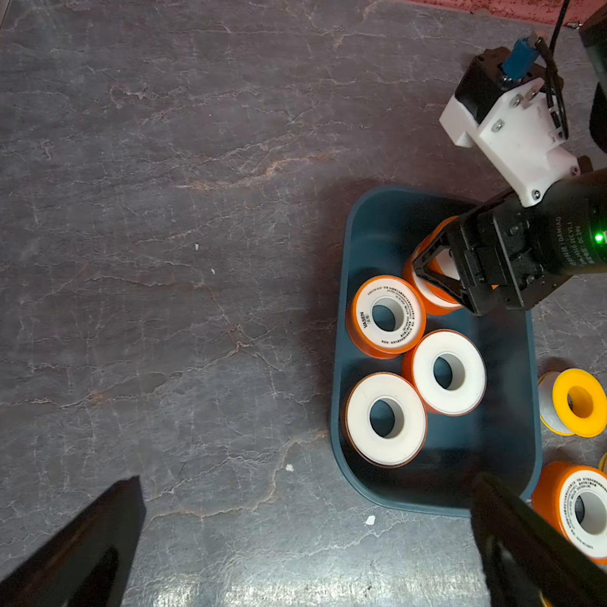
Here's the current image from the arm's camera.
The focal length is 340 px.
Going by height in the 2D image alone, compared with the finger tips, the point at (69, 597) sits lower.
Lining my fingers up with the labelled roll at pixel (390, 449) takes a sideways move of 7.0cm right.
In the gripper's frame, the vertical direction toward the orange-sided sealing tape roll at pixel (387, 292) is down.
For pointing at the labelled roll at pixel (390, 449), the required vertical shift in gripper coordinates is down.
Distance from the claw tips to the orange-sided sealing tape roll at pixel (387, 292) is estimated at 24.7cm.
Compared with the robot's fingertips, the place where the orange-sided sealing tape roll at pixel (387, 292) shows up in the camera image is higher.
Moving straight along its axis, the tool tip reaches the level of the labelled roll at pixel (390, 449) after 13.5cm.
